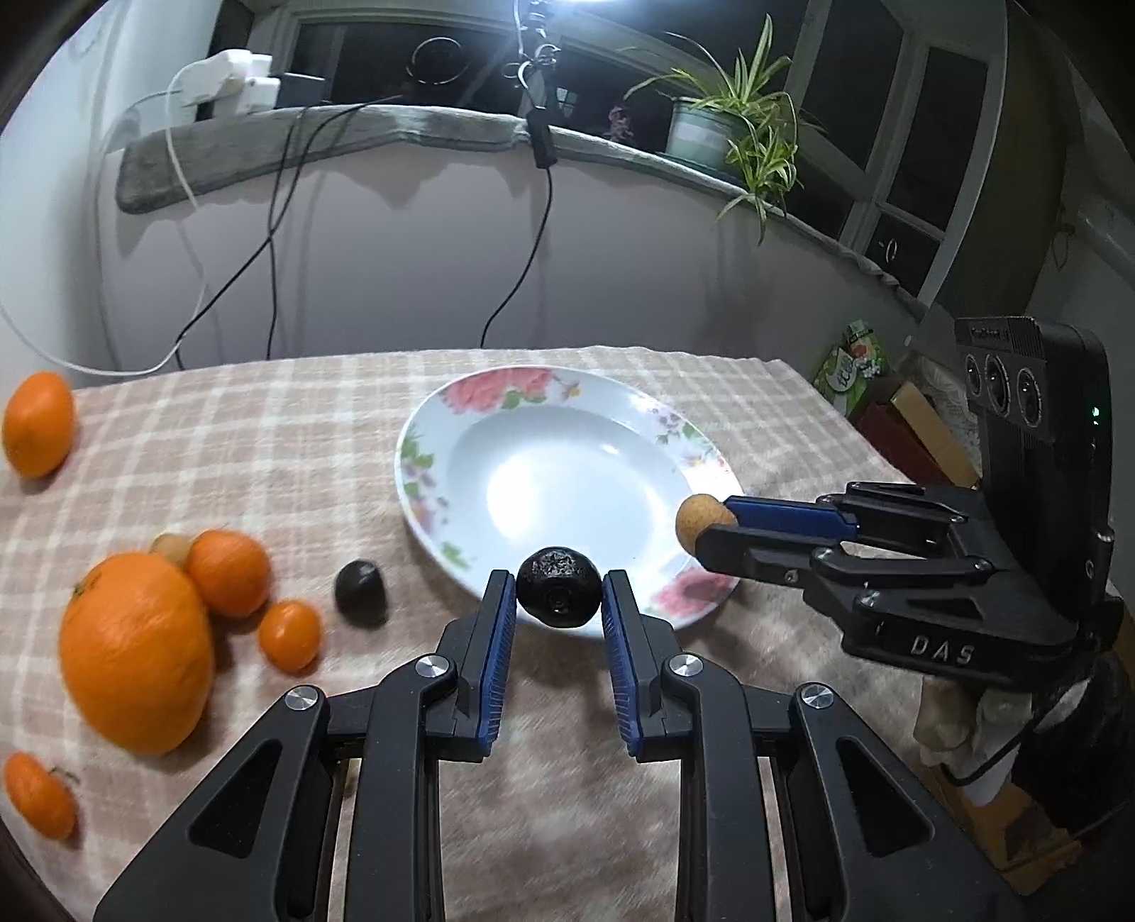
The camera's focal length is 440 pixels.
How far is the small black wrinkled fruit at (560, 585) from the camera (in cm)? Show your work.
Real size ~ 2.3 cm
Opposite edges: (542, 623), (577, 552)
Size in the image = sqrt((577 - 542)**2 + (623 - 552)**2) = 79 px
Depth = focal length * real size / size in the image = 440 * 2.3 / 79 = 12.8 cm
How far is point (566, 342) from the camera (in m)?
0.561
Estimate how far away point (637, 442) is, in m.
0.266
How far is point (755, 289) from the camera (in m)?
0.602
